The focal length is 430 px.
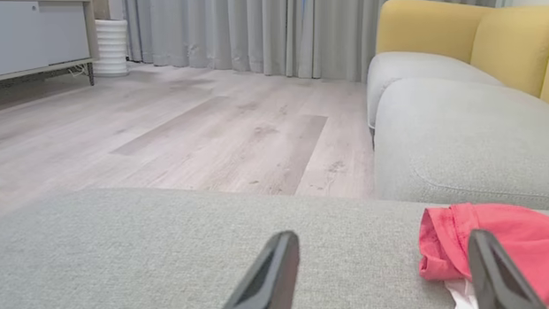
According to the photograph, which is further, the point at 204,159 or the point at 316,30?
the point at 316,30

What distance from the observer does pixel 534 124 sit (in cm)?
85.3

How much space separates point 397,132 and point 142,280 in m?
0.73

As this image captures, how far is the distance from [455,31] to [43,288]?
8.761ft

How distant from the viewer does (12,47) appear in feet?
7.59

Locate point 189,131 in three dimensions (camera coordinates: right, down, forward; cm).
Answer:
(-35.5, -9.3, 205.2)

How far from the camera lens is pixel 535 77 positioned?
153.7 cm

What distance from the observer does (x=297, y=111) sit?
251.8cm

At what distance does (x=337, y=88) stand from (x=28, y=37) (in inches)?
71.26

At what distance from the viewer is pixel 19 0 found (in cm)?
232.1

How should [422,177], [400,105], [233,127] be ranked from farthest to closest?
[233,127]
[400,105]
[422,177]

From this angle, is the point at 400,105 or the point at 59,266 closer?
the point at 59,266

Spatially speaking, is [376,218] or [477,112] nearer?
[376,218]

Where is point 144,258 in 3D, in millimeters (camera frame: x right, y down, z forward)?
(-96, 80, 349)

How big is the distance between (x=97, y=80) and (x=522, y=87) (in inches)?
101.16

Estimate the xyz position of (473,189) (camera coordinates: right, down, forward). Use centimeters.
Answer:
(29.2, 4.8, 59.7)

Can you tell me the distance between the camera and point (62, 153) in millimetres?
1730

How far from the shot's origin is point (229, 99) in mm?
2709

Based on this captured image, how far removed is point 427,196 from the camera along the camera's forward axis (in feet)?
2.05

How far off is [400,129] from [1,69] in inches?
78.07

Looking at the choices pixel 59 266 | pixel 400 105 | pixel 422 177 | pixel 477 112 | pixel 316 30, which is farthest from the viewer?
pixel 316 30

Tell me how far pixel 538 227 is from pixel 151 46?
3886 mm

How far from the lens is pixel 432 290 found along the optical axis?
0.28 m
